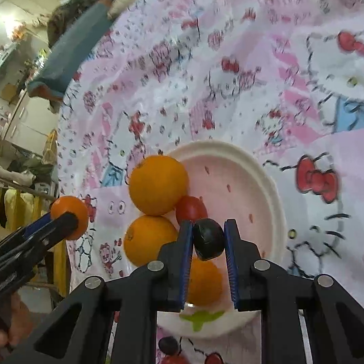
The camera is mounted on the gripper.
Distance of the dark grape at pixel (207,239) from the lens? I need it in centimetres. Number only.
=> 11.3
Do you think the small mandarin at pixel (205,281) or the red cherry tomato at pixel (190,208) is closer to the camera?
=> small mandarin
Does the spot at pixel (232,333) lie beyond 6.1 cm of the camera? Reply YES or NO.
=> YES.
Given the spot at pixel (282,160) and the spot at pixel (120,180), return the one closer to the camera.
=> spot at pixel (282,160)
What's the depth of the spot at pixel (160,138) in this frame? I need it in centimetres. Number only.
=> 27.2
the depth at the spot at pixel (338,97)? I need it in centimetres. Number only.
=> 13.6
